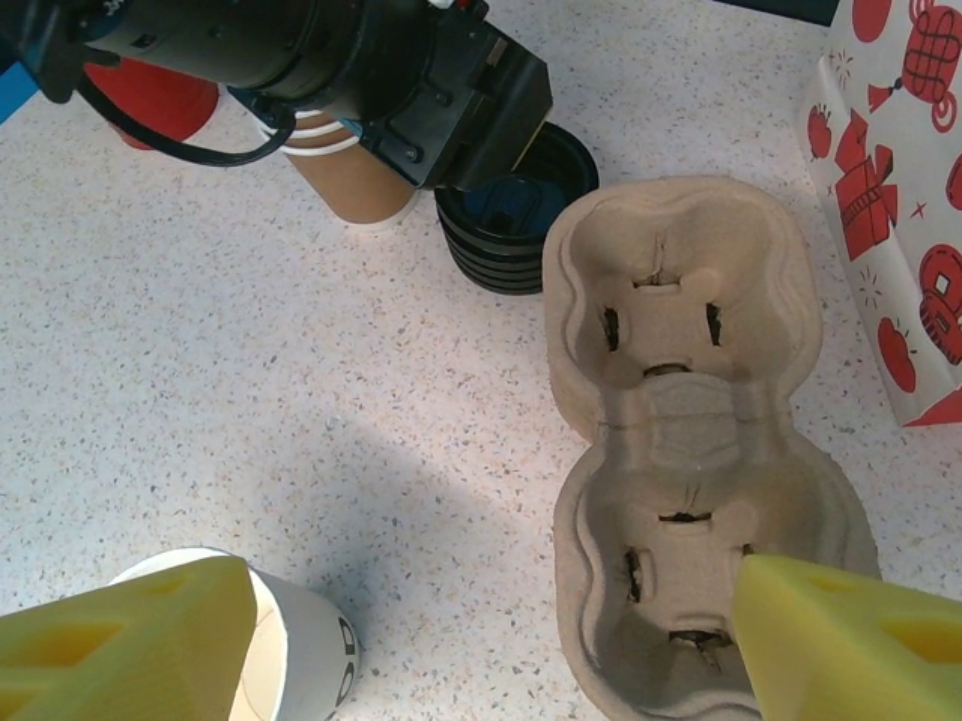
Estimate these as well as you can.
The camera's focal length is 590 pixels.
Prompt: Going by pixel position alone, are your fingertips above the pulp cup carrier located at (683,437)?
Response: No.

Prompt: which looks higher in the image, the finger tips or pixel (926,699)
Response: The finger tips.

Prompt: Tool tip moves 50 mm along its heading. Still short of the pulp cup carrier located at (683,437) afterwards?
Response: Yes.

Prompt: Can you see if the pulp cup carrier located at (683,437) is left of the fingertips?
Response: No.

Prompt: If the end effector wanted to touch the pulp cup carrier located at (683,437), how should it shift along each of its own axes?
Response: 71 mm to the right, 46 mm down, 113 mm forward.

